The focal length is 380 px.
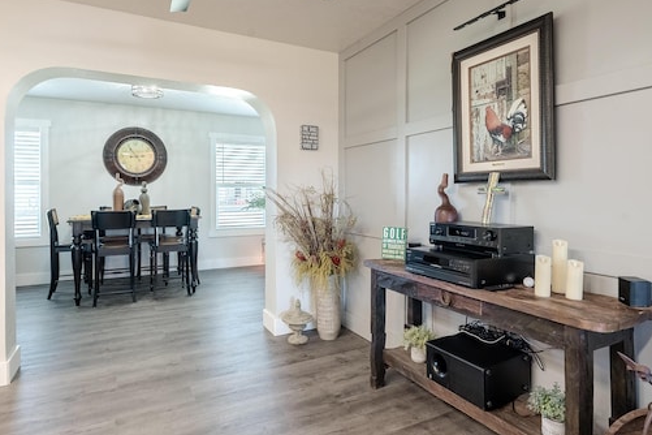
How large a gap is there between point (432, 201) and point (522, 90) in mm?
869

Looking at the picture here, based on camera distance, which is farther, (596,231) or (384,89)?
(384,89)

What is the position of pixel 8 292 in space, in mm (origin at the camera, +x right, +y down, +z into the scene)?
(-2079, 486, 2474)

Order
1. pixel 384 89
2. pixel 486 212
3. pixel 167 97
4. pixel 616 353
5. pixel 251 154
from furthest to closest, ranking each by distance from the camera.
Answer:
1. pixel 251 154
2. pixel 167 97
3. pixel 384 89
4. pixel 486 212
5. pixel 616 353

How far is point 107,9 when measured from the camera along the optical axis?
8.49 feet

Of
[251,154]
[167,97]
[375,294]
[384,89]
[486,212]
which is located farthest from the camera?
[251,154]

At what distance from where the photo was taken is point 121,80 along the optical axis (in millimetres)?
2772

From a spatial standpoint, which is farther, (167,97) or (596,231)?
(167,97)

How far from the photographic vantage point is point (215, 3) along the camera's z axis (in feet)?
8.23

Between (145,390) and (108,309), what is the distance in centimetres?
197

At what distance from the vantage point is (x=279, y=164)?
3.24 meters

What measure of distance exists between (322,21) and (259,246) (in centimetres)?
434

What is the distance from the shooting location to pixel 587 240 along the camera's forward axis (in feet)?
5.62

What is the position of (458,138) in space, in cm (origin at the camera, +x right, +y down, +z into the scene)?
(78, -46, 222)

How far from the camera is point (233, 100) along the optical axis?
5205 millimetres

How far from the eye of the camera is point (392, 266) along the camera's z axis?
7.49ft

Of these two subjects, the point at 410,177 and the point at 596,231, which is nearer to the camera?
the point at 596,231

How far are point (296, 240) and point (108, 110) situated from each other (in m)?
3.87

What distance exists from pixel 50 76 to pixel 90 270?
2.82 m

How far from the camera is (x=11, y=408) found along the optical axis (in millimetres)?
2136

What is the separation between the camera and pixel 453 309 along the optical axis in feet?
6.13

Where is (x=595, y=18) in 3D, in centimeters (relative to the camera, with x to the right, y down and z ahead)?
(116, -86, 163)

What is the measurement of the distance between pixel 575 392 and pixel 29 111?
6.21m
